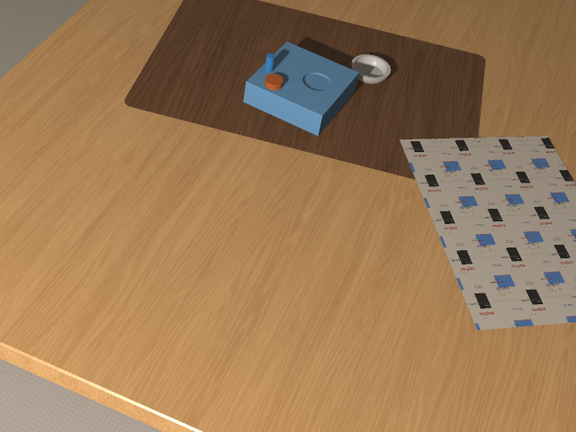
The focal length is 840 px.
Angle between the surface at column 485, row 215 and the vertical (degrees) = 90
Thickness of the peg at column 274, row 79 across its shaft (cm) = 2.3
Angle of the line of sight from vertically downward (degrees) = 44
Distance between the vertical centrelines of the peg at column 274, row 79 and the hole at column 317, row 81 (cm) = 5.9
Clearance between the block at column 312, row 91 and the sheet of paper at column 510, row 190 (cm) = 8.9
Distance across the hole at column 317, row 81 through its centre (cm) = 3.8
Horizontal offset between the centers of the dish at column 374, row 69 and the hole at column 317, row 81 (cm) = 10.7
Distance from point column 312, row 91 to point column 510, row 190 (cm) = 27.6
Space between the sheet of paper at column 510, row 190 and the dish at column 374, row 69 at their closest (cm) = 10.7
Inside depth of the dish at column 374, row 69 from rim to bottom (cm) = 1.1
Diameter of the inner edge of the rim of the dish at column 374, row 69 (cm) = 4.7
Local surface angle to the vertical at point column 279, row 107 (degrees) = 0
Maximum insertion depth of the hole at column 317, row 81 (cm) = 0.4
